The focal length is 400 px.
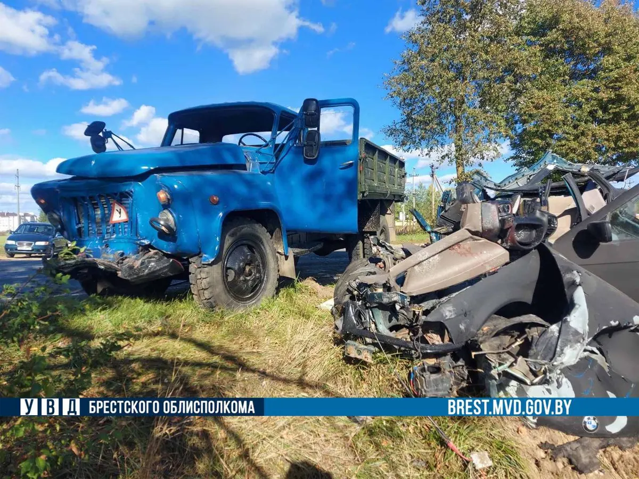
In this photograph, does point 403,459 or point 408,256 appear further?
point 408,256

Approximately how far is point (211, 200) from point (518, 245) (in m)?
2.72

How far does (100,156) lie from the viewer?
3.91m

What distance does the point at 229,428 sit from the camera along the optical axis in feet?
7.53

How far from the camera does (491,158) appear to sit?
45.5 feet

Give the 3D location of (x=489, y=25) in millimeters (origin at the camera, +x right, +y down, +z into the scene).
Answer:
(5432, -6864, 12891)

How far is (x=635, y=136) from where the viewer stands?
44.9 feet

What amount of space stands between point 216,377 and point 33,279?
4.21 feet

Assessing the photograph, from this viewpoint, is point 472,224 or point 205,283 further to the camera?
point 205,283

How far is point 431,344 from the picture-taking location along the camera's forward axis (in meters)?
2.61

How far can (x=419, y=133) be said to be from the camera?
14367 millimetres

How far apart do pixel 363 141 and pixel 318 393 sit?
3.65 meters

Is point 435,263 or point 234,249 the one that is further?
point 234,249

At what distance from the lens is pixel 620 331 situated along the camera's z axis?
96.8 inches

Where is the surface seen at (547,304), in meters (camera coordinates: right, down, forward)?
(1.57, 0.45, 2.77)

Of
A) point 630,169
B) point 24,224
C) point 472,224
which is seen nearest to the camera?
point 472,224

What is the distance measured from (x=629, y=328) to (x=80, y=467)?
3.09 m

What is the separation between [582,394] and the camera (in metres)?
2.32

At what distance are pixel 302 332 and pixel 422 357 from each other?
1.27 meters

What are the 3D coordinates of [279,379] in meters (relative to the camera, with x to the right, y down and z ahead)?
(-0.29, 1.01, 2.89)

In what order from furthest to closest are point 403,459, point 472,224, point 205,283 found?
point 205,283 > point 472,224 > point 403,459

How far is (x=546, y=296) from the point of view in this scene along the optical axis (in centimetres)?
276

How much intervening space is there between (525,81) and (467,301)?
1385 centimetres
